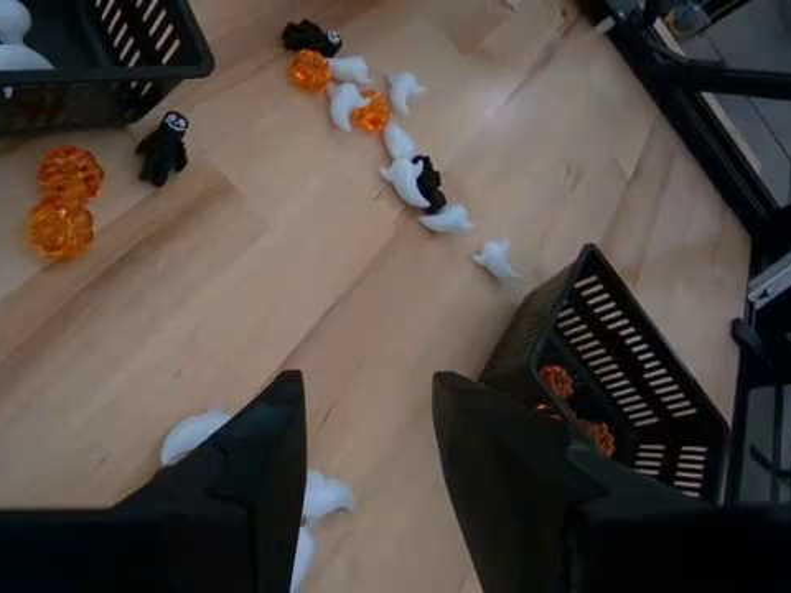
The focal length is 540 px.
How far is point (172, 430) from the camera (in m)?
0.201
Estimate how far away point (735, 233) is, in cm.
59.9
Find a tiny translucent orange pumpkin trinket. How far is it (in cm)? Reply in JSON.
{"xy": [310, 66], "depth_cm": 29.8}
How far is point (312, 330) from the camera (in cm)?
25.3
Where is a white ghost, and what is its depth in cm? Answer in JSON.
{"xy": [493, 257], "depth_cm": 33.1}
